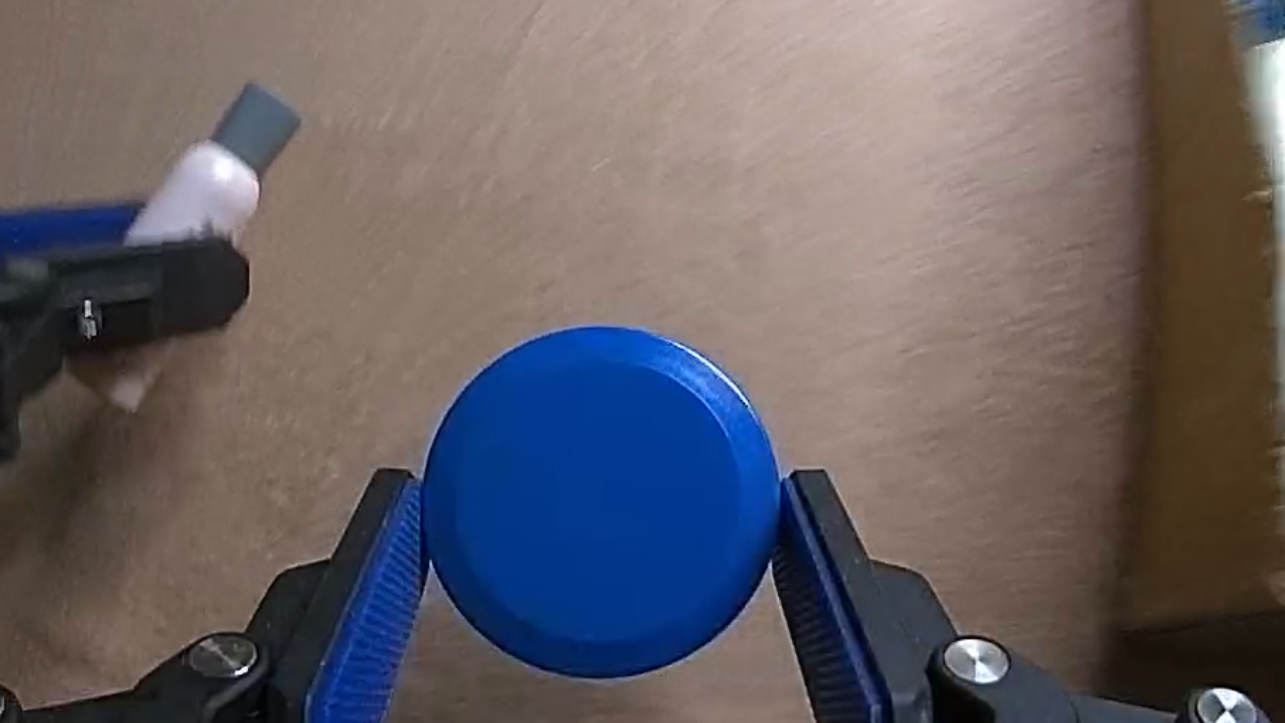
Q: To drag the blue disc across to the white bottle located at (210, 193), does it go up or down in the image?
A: up
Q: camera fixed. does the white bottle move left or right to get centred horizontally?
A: right
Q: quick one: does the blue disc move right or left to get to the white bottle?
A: left
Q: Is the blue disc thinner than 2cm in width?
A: no
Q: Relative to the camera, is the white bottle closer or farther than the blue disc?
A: farther
